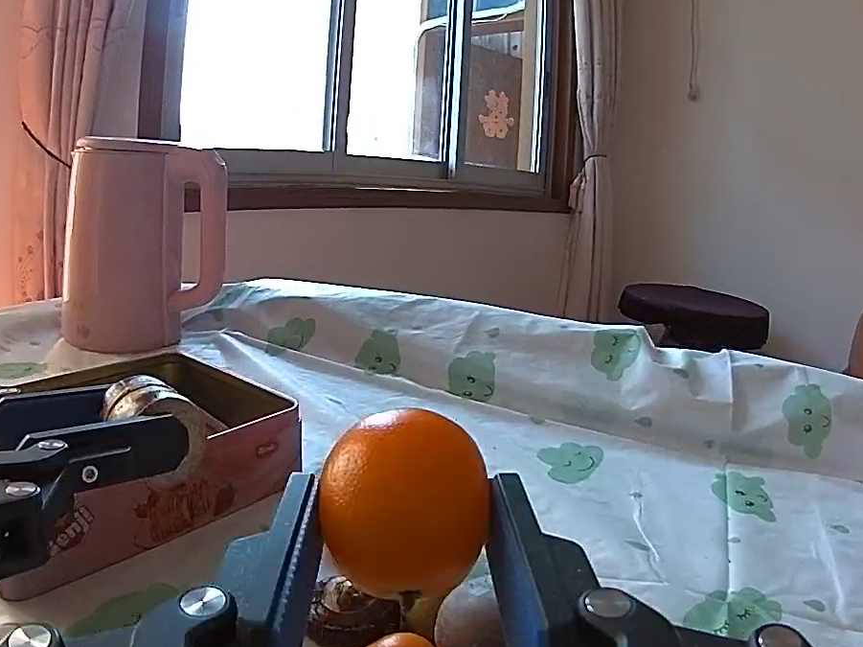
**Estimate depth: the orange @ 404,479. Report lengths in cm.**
10.7 centimetres

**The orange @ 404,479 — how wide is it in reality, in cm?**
3.4 centimetres

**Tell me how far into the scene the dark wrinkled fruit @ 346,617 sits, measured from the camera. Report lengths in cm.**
20.9 centimetres

